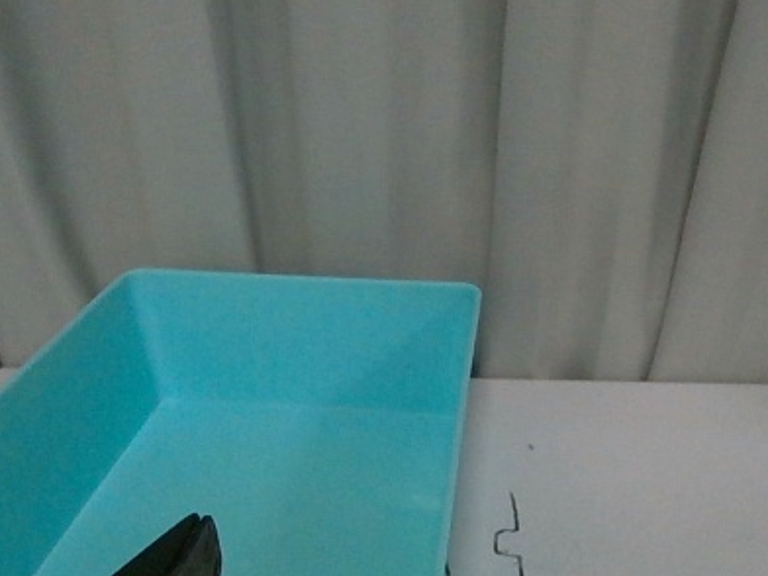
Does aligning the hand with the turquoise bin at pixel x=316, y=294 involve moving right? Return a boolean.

false

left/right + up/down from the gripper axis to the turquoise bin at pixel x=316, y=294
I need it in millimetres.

95 mm left; 150 mm down

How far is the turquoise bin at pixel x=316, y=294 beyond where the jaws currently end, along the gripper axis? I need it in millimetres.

382 mm

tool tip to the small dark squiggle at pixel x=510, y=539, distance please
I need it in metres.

0.360 m

